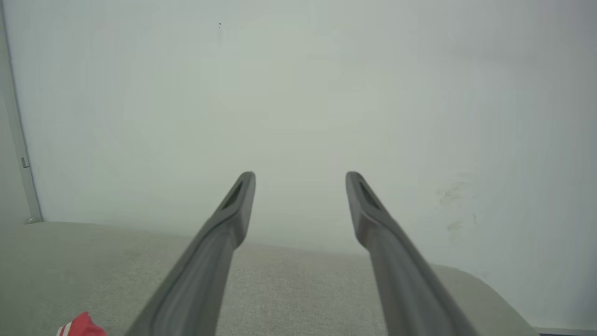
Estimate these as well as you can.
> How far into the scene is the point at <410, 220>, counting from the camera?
Around 0.62 meters.
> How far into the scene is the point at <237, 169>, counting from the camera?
Around 0.66 meters.
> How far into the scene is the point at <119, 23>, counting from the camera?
Around 0.63 meters.
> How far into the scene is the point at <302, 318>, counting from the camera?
Around 0.31 meters.
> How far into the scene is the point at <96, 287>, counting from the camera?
Around 0.34 meters.
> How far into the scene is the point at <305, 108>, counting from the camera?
Around 0.60 meters.
